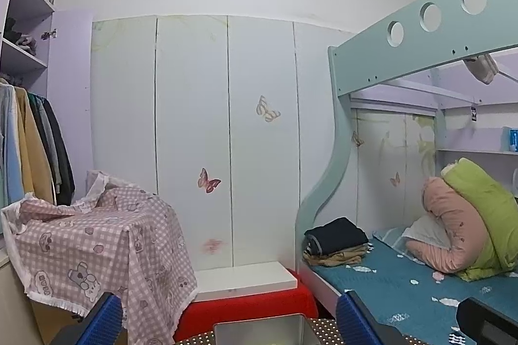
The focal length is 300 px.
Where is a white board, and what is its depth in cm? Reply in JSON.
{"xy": [260, 47], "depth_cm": 154.3}
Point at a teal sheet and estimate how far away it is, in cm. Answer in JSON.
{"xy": [401, 291], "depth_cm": 115.2}
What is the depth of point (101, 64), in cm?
140.5
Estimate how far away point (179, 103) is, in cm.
153.0
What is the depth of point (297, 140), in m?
1.675
